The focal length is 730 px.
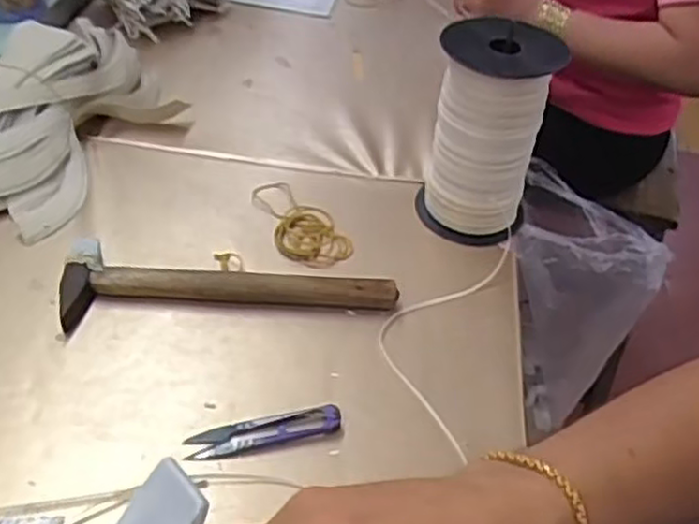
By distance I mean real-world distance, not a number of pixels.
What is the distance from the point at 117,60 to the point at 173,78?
0.057 m

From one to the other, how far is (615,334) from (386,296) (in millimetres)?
264

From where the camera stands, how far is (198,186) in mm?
669

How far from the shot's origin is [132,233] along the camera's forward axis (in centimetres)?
60.9

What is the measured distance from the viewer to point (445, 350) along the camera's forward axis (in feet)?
1.808

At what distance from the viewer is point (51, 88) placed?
2.160ft

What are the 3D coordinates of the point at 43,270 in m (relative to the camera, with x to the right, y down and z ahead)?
(-0.236, 0.007, 0.561)

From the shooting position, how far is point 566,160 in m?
0.996

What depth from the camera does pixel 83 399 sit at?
1.588ft

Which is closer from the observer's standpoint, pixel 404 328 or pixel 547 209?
pixel 404 328

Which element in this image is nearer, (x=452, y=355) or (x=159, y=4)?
(x=452, y=355)

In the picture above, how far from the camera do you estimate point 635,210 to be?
1075 millimetres

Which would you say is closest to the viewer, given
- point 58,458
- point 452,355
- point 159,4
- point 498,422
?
point 58,458

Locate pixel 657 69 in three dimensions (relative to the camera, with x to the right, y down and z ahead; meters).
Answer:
(0.341, -0.213, 0.805)

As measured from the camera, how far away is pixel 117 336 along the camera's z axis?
523 millimetres

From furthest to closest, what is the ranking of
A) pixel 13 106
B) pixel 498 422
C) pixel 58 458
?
pixel 13 106 > pixel 498 422 > pixel 58 458

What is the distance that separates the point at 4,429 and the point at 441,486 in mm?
321

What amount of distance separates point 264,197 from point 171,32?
12.20 inches

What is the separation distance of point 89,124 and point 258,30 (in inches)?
11.06

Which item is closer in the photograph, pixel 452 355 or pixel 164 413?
pixel 164 413

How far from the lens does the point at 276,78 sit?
32.44 inches

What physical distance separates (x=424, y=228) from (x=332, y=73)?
311mm

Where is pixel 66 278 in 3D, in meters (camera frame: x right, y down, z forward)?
(-0.212, 0.012, 0.544)
